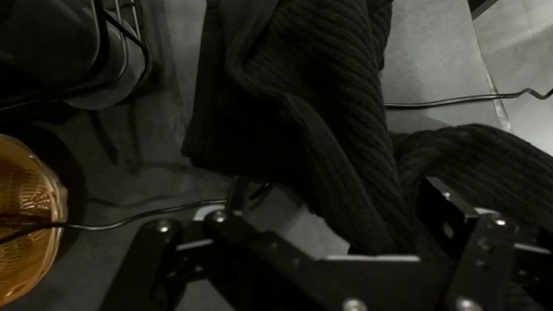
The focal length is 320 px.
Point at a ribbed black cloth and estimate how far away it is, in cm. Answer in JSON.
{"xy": [319, 65], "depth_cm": 19.4}
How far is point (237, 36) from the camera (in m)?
0.236
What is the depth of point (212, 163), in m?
0.295
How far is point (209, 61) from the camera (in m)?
0.300
